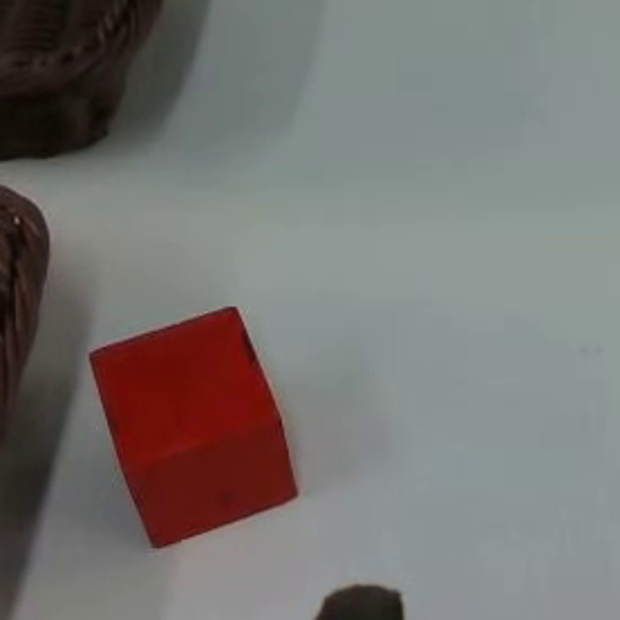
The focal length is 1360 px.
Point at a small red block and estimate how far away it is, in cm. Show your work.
Location: (186, 395)
Endpoints: (162, 330), (227, 523)
Size in pixels = √((227 − 162)² + (523 − 330)²) = 204 px
True size ≈ 6.6 cm
Depth = focal length × true size ÷ size in pixels = 1360 × 6.6 ÷ 204 = 44.0 cm
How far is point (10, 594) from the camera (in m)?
0.430
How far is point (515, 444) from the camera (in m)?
0.458
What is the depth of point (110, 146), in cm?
56.0
